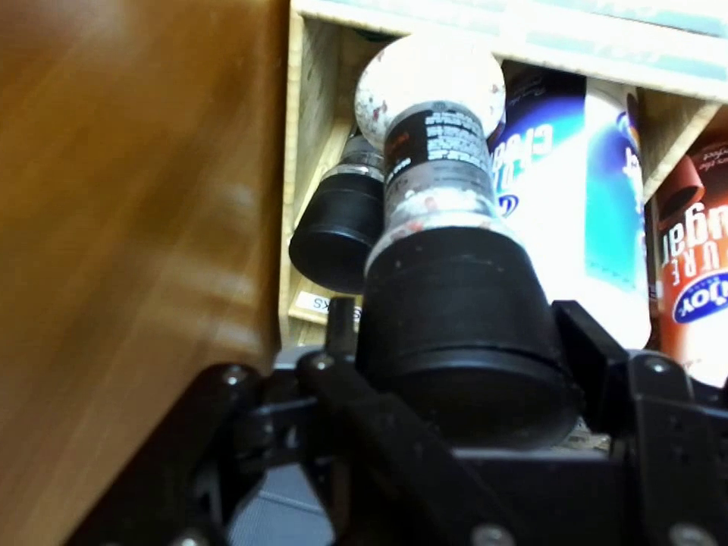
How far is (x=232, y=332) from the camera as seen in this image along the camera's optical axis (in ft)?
1.075

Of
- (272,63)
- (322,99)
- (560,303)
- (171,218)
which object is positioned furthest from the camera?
(322,99)

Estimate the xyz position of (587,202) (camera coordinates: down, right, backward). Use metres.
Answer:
(-0.030, 0.095, -0.239)

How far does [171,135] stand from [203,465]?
0.434ft

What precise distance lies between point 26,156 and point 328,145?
0.296 m

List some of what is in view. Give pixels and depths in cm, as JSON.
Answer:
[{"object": "salt shaker", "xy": [441, 162], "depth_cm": 18.3}, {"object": "creamer canister", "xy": [575, 205], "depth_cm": 23.7}, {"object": "wooden panel", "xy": [75, 189], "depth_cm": 14.3}]

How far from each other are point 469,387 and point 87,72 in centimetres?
11.9

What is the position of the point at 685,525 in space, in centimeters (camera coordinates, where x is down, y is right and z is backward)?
(3.2, 4.1, -7.1)

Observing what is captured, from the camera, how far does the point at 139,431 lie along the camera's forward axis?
0.225 metres

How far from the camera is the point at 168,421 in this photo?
0.101 m

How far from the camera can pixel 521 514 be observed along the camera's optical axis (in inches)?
3.26

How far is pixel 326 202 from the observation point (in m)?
0.304

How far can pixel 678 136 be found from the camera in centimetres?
27.0

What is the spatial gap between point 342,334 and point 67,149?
8.1 centimetres

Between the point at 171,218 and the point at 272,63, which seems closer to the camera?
the point at 171,218

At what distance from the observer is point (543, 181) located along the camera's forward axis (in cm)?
24.9

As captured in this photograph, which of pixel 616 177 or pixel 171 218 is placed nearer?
pixel 171 218

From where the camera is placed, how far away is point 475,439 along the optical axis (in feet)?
0.451
